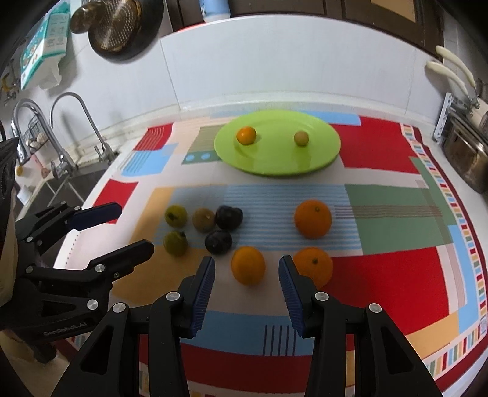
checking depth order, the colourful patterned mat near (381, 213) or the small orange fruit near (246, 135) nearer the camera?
colourful patterned mat
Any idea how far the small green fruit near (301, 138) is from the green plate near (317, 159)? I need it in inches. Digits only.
2.0
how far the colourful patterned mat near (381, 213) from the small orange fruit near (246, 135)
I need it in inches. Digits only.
9.4
